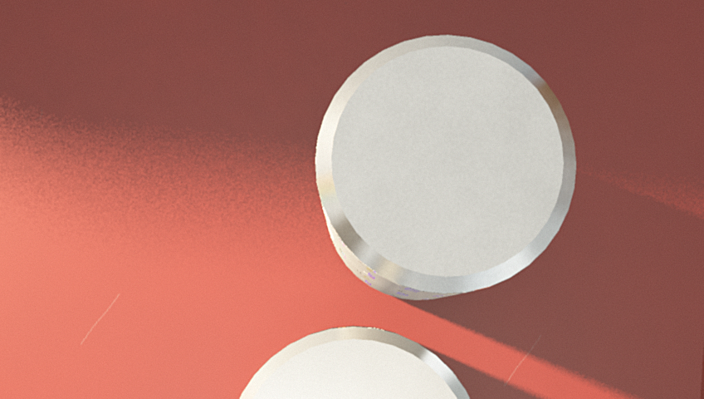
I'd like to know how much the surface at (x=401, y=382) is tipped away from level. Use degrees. 0
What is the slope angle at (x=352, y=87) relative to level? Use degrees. 44
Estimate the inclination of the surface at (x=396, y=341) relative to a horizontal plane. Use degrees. 45
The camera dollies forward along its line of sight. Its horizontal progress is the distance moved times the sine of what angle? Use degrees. 6
